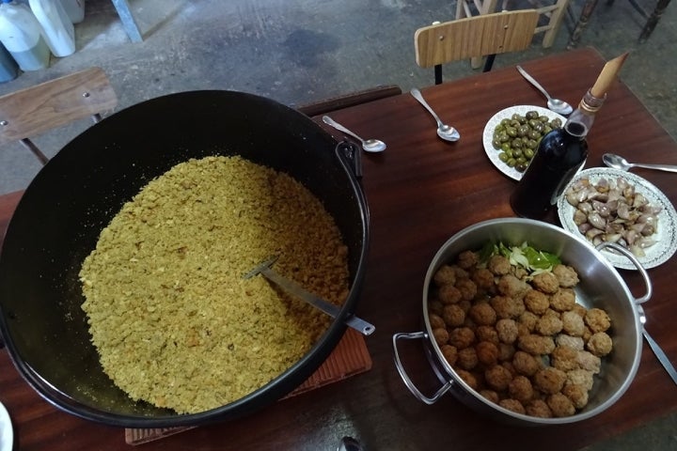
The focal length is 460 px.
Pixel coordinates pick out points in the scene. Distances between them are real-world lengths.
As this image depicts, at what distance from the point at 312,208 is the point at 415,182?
0.79ft

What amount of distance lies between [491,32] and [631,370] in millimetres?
980

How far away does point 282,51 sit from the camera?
2418 mm

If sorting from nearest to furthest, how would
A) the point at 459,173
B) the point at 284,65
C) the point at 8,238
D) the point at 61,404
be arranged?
the point at 61,404, the point at 8,238, the point at 459,173, the point at 284,65

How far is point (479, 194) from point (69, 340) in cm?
89

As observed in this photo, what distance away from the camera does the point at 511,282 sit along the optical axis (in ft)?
2.75

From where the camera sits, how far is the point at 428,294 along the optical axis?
83 cm

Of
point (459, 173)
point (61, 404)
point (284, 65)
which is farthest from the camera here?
point (284, 65)

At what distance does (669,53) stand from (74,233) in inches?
113

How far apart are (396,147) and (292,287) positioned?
1.46 ft

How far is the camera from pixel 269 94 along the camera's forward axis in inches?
89.1

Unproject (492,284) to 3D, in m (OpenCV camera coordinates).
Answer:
(0.29, 0.11, 0.86)

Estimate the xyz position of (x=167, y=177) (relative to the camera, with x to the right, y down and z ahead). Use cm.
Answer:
(-39, -11, 106)

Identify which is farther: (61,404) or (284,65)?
(284,65)

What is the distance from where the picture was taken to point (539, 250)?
2.89ft

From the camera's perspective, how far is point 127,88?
89.5 inches

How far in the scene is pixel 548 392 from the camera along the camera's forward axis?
0.75m

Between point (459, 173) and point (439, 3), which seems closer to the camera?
point (459, 173)

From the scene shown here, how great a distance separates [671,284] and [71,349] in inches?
45.6

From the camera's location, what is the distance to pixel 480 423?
78cm

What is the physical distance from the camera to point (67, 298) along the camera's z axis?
0.91 metres

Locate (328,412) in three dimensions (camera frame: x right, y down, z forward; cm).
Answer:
(-2, 32, 79)

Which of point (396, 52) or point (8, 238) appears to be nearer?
point (8, 238)
